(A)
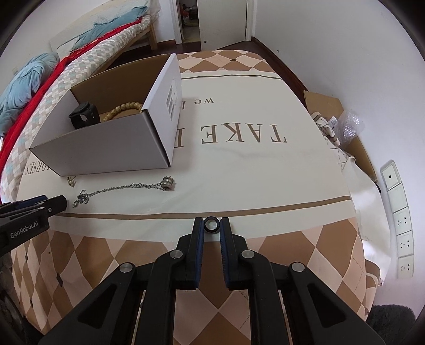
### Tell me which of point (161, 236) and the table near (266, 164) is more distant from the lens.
Looks like the table near (266, 164).

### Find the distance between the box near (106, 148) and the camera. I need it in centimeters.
The camera is 12.1 centimeters from the box near (106, 148).

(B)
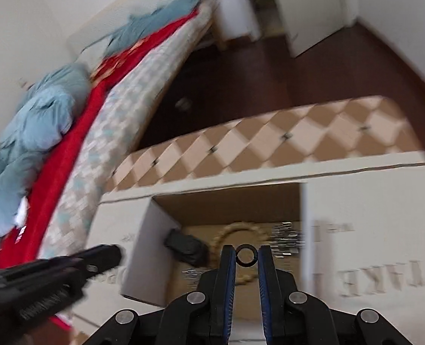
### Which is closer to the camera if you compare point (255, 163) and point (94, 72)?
Point (255, 163) is the nearer one.

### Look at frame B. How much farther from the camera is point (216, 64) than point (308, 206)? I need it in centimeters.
160.1 centimeters, approximately.

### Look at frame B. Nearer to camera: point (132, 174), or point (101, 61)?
Point (132, 174), by the look of it.

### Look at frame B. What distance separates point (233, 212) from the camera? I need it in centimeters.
Looks like 26.2 centimeters.

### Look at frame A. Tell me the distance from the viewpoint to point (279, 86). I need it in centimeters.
About 22.3 centimeters.

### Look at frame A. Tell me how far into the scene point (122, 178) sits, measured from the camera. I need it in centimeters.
Approximately 15.5 centimeters.

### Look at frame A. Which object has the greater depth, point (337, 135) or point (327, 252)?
Point (337, 135) is further.

